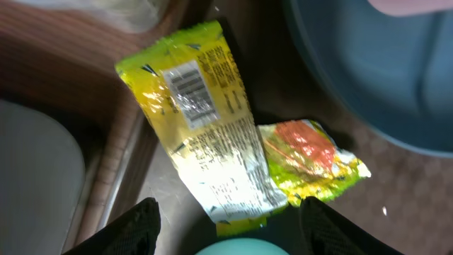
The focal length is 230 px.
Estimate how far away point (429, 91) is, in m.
0.147
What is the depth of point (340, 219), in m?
0.075
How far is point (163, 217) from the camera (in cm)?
15.2
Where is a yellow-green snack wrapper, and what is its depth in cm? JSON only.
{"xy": [181, 77], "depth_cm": 11.2}
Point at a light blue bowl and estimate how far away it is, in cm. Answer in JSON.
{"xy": [376, 55], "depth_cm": 14.5}
